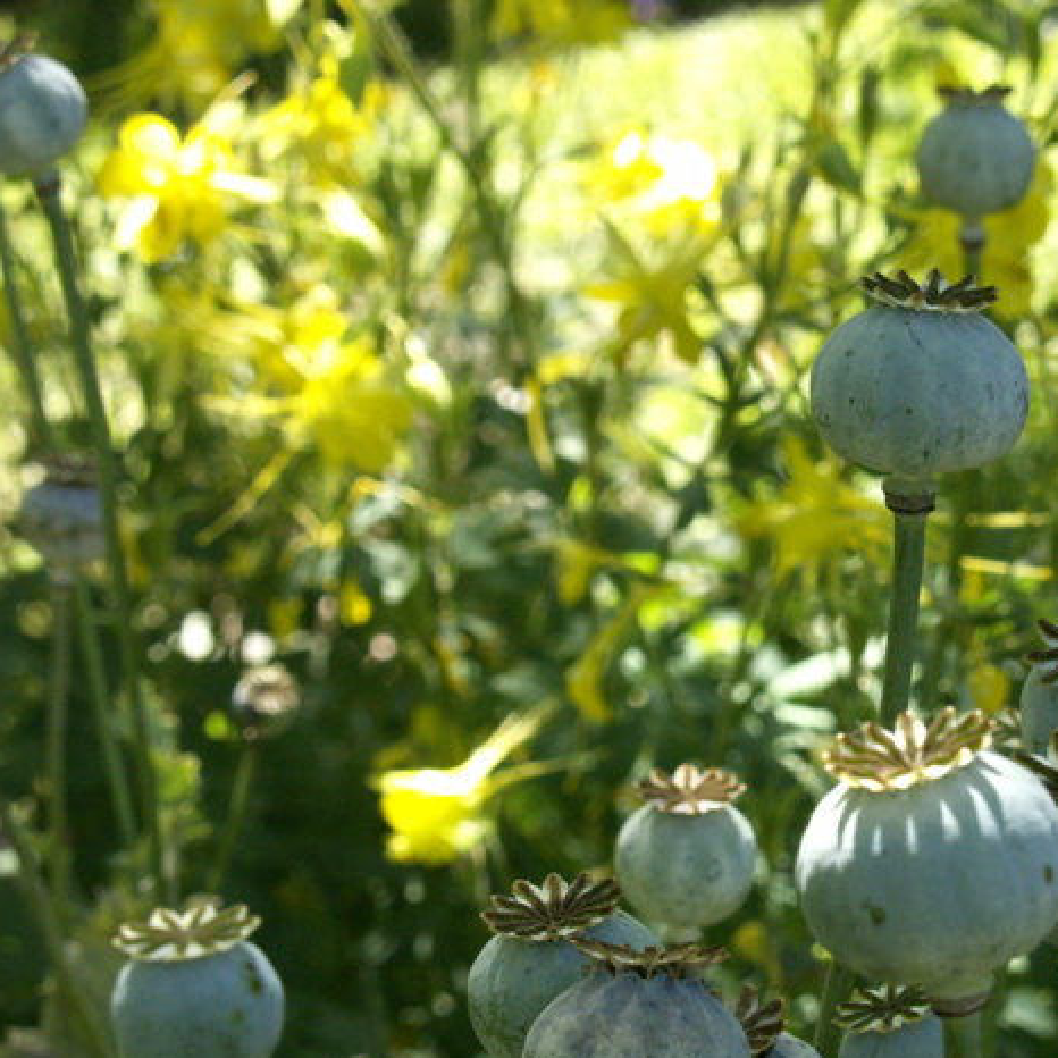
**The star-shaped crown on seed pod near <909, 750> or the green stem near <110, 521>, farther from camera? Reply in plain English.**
Of the two, the star-shaped crown on seed pod near <909, 750> and the green stem near <110, 521>, the farther is the green stem.

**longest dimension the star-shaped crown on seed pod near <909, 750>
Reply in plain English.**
The true length of the star-shaped crown on seed pod near <909, 750>, not its pixel size, is 2.8 cm.

